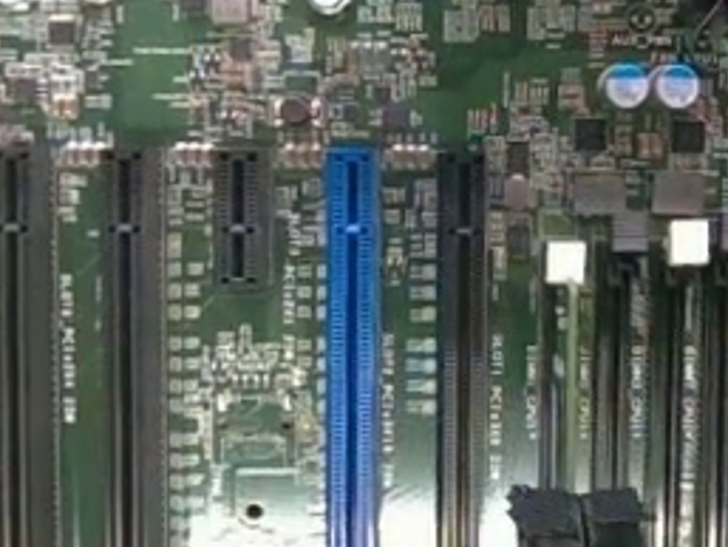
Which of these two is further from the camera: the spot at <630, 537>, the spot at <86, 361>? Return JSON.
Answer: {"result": "spot at <86, 361>"}
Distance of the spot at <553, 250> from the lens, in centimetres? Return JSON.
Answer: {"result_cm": 19.2}
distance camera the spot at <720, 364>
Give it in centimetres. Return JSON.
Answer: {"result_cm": 20.8}
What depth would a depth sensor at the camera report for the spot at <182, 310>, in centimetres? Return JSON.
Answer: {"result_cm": 22.2}
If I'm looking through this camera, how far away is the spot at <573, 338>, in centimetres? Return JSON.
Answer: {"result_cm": 21.0}
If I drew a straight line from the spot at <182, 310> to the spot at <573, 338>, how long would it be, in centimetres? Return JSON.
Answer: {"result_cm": 7.5}
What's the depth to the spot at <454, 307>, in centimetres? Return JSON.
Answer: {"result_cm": 21.1}
